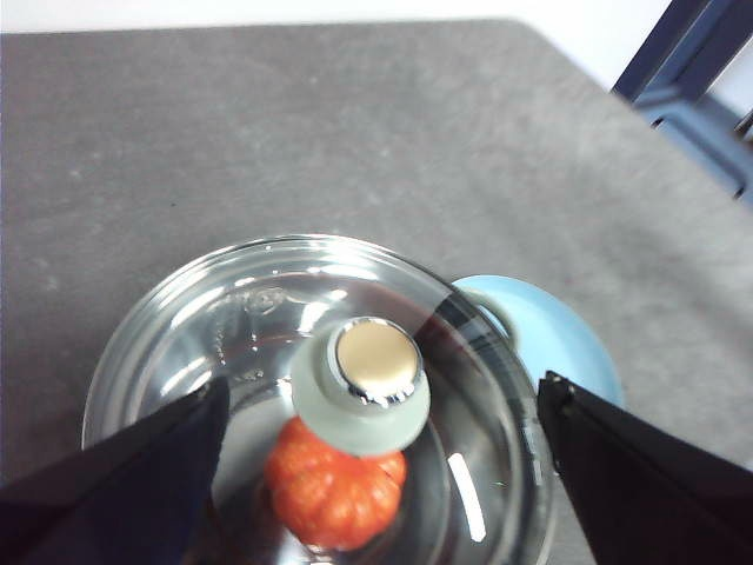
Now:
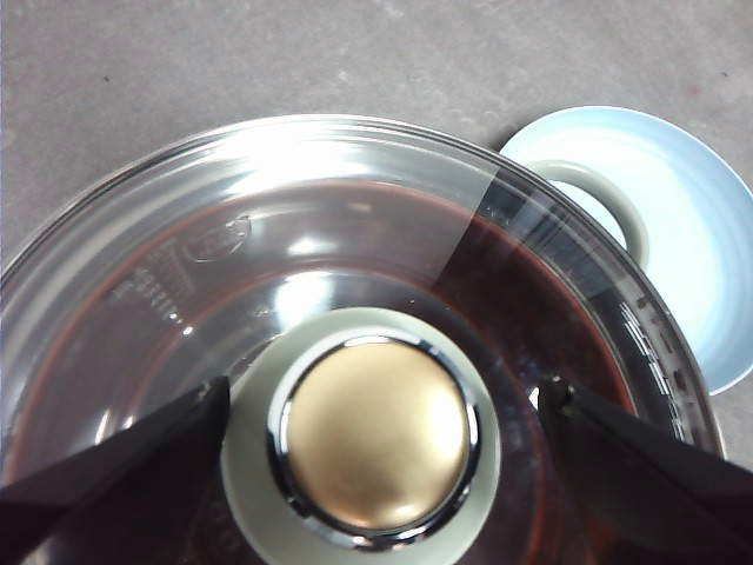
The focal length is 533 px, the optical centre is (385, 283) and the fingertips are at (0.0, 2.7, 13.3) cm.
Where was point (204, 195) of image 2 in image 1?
[270, 270]
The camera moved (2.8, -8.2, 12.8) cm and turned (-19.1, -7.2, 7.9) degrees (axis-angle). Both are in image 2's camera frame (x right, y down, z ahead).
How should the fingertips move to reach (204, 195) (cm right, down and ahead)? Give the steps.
Same point in image 1: (270, 270)
Lens distortion: small
Corrected for the turn = (270, 270) rotated by (19.1, 7.2, -7.9) degrees = (321, 99)
Disparity in x = 321 - 204 = 117 px
Pixels from centre = 321 - 385 = -64 px
Depth = (focal length × move right - pixels from centre × move ahead) / disparity = (533 × 2.8 - (-64) × 12.8) / 117 = (1492.4 - (-819.2)) / 117 = 2311.6 / 117 = 19.8 cm
Right of the camera = (x - centre x) × depth / focal length = (204 - 385) × 19.8 / 533 = -6.7 cm
Down from the camera = (y - centre y) × depth / focal length = (195 - 283) × 19.8 / 533 = -3.3 cm
From the fingertips = (right, down, depth) - fingertips = (-6.7, -3.3, 19.8) - (0.0, 2.7, 13.3) = (-6.7, -6.0, 6.5) cm
Between the fingers? no
